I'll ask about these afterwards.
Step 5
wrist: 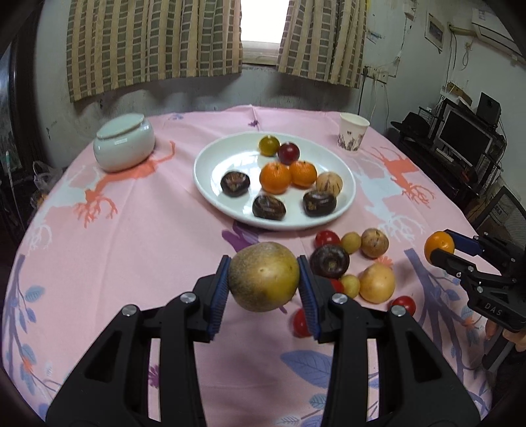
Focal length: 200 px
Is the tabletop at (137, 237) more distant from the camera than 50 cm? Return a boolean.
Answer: False
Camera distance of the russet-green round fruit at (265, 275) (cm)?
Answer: Around 9.5 cm
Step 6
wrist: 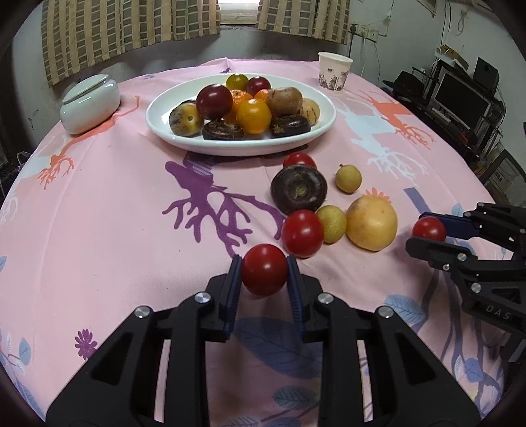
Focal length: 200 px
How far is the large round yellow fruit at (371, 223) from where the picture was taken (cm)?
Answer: Around 13.1 cm
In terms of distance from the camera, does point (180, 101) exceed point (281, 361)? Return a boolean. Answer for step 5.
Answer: True
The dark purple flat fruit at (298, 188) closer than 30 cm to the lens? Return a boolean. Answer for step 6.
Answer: True
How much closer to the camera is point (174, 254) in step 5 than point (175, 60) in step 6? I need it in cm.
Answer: 48.8 cm
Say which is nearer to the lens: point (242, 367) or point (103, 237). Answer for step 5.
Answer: Point (242, 367)
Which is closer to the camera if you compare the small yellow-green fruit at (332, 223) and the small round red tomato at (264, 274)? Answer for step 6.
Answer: The small round red tomato
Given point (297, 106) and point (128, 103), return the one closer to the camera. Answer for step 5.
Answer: Point (128, 103)
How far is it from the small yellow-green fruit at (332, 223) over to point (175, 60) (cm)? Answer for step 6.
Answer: Around 101.9 cm
